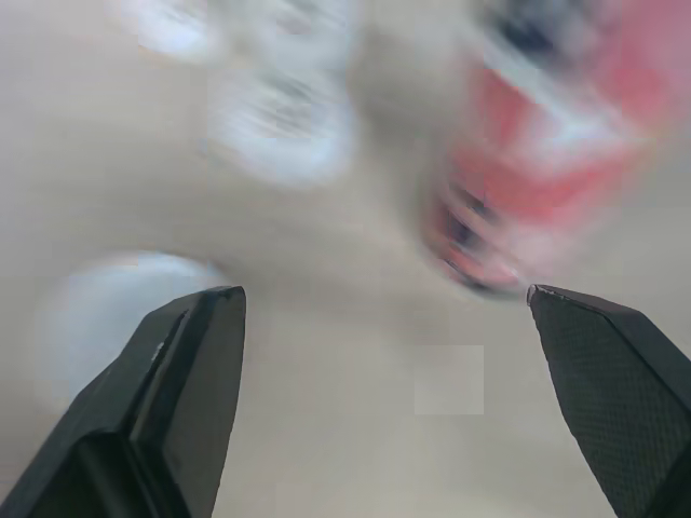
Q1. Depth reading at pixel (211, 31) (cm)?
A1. About 26.5 centimeters.

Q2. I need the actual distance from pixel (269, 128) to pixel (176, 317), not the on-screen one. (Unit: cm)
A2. About 16.2 centimeters.

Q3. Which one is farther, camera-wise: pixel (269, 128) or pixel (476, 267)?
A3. Pixel (269, 128).

